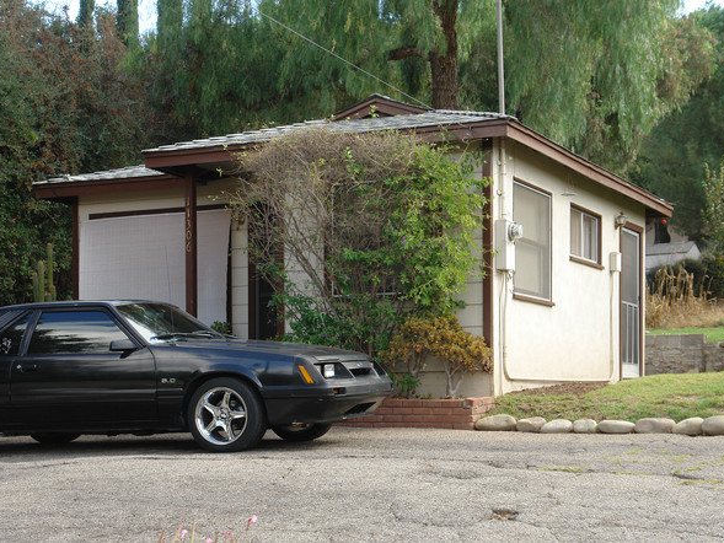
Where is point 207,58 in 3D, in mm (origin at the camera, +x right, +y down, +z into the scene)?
(-3815, -5253, 23652)

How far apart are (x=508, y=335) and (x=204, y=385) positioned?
14.9 feet

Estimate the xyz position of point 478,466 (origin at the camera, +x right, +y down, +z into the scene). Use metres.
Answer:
(0.88, 1.47, 7.25)

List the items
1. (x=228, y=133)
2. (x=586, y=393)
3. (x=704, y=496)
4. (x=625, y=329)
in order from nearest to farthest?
(x=704, y=496), (x=586, y=393), (x=625, y=329), (x=228, y=133)

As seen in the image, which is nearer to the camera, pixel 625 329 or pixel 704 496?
pixel 704 496

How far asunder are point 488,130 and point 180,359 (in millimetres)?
4750

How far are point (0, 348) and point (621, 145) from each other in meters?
18.0

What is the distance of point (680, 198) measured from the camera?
3652 centimetres

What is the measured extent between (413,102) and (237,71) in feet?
14.6

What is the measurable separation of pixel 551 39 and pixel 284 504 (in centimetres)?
1517

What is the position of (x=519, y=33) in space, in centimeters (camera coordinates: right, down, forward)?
(315, -477, 1931)

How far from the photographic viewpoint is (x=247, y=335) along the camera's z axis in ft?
46.3

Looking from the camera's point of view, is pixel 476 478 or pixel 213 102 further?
pixel 213 102

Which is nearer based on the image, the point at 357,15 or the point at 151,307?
the point at 151,307

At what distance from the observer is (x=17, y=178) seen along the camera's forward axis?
21894 mm

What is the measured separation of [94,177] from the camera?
48.9 ft

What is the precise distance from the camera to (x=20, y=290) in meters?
22.7

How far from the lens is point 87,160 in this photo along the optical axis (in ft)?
81.1

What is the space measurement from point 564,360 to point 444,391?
2857 mm

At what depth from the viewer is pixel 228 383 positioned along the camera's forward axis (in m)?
8.41

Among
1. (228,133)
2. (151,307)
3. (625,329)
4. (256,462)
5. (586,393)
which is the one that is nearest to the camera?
(256,462)

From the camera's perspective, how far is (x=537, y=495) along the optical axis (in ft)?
19.4

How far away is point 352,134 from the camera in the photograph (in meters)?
11.3
